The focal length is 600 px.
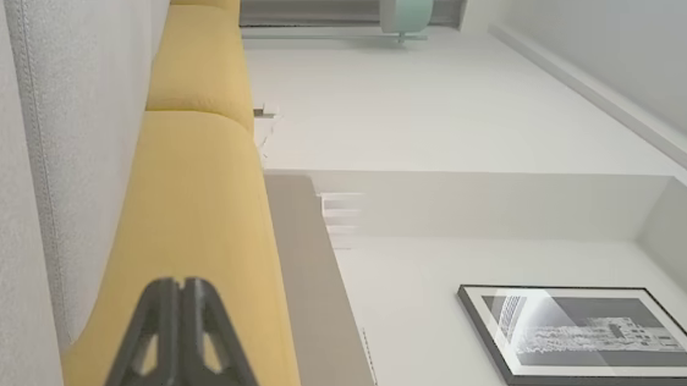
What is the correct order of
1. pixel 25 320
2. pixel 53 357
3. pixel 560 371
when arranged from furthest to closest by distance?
pixel 560 371
pixel 53 357
pixel 25 320

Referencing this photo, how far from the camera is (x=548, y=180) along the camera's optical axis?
238.2cm

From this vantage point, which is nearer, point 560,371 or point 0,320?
point 0,320

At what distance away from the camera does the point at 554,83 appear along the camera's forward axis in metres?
3.328

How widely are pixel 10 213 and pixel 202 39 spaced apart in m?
2.039

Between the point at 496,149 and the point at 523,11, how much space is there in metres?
1.771

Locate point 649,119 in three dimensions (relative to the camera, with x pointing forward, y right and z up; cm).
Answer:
(286.8, 121.5, 29.2)

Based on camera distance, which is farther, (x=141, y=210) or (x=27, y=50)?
(x=141, y=210)

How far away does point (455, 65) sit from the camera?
3449 millimetres

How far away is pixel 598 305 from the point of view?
2135 mm

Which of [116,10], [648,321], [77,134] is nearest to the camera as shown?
[77,134]

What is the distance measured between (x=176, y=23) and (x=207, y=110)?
879 millimetres

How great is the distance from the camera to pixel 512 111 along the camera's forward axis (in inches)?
113.85

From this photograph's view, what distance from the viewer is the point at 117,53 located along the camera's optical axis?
87.9 centimetres

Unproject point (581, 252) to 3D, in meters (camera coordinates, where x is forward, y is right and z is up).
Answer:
(2.464, 0.840, -0.225)

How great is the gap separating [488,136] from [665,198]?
63.0 centimetres

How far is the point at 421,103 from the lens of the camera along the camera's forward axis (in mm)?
2858

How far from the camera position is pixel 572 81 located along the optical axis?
3.286 m

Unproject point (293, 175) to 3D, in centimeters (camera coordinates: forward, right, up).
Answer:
(214.3, -17.5, 6.3)

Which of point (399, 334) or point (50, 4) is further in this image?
point (399, 334)

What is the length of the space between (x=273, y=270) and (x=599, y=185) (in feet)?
5.376

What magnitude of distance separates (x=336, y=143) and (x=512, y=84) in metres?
1.227

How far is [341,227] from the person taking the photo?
7.485 feet
